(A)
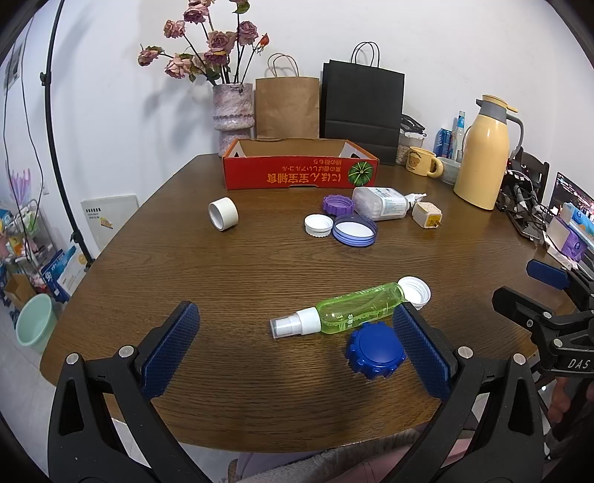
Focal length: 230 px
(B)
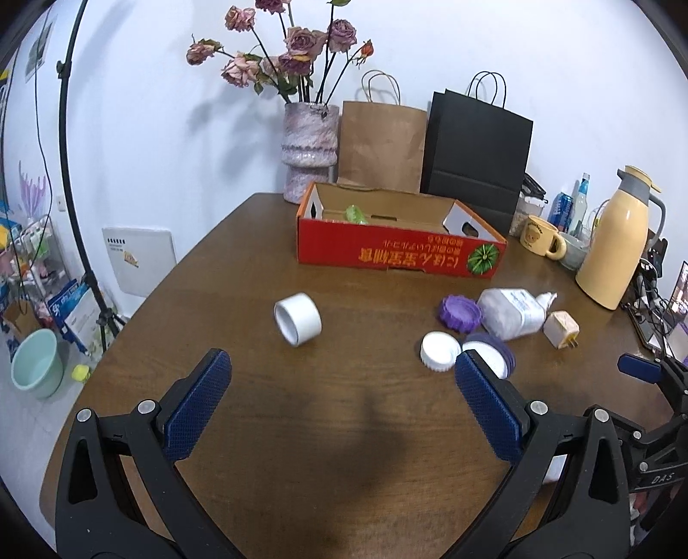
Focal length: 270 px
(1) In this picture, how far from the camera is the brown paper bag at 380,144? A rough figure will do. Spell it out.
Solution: five hundred fifty-two millimetres
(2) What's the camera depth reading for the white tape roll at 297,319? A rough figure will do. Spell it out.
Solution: two hundred twenty-two millimetres
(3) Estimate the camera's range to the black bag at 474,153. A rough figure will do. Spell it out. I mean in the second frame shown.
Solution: five hundred three millimetres
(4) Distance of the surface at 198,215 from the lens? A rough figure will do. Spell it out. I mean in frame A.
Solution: three hundred sixty-six millimetres
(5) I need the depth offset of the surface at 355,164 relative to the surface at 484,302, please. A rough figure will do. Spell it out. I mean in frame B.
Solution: three hundred millimetres
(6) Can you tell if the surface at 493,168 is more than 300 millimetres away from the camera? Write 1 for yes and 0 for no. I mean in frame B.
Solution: 1
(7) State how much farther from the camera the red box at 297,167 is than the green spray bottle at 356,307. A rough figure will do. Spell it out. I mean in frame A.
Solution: two hundred forty-eight millimetres
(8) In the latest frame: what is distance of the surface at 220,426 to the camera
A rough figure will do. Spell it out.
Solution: one hundred sixty-two millimetres
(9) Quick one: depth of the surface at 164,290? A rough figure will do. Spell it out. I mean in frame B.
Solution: two hundred eighty-seven millimetres
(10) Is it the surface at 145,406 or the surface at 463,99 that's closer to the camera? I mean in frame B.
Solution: the surface at 145,406
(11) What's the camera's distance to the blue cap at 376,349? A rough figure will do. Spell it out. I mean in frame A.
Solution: one hundred sixty-two millimetres
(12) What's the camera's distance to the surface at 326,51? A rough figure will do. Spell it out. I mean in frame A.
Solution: five hundred sixty-eight millimetres
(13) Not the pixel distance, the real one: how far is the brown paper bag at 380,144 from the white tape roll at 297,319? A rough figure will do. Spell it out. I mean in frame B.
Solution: four hundred eighty-four millimetres
